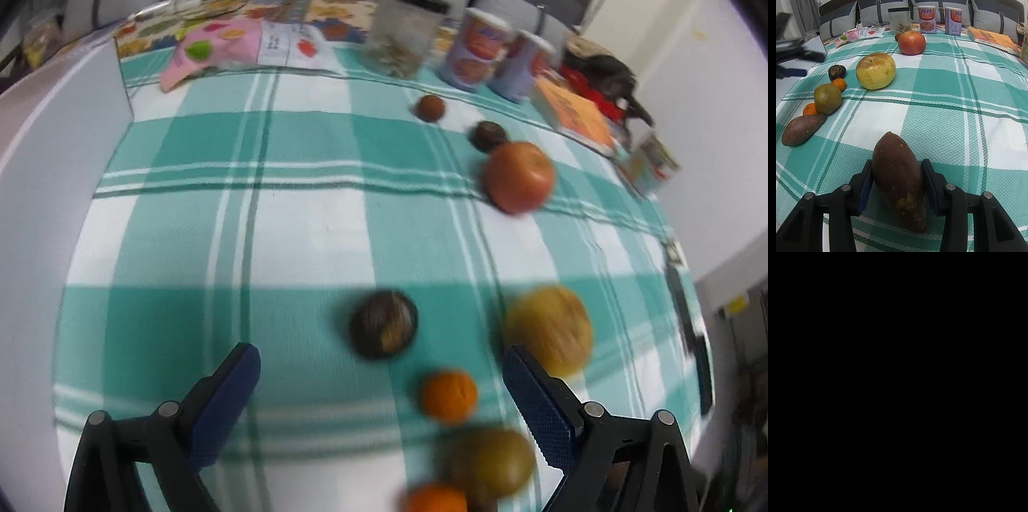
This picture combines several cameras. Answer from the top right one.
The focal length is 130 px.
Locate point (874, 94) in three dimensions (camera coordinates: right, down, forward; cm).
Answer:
(-4.4, -5.0, 20.0)

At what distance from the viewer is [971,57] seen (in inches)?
9.88

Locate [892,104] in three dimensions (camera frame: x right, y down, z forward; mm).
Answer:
(-13, -31, 181)

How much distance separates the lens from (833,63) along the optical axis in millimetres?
327

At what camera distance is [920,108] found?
170 mm

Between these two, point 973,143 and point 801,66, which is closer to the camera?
point 973,143

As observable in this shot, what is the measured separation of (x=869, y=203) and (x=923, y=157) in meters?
0.071

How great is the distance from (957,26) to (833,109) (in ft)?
1.616

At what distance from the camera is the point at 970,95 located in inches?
6.89

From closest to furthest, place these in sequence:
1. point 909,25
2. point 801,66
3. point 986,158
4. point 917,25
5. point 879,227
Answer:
1. point 879,227
2. point 986,158
3. point 801,66
4. point 909,25
5. point 917,25

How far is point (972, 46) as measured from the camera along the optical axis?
0.988 feet

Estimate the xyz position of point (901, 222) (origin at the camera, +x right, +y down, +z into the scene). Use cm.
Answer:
(0.0, 7.4, 7.9)

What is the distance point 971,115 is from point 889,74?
13.0cm

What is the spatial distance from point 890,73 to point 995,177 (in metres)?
0.194

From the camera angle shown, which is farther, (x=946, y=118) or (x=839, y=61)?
(x=839, y=61)

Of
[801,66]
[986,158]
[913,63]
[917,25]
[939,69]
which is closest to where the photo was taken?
[986,158]

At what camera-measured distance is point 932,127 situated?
149mm

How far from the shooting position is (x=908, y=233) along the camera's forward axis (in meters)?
0.086

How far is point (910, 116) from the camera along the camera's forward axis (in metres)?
0.163

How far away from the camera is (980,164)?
11.5cm

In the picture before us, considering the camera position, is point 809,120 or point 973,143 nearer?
point 973,143

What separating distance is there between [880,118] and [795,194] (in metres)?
0.161

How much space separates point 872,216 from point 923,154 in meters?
0.081
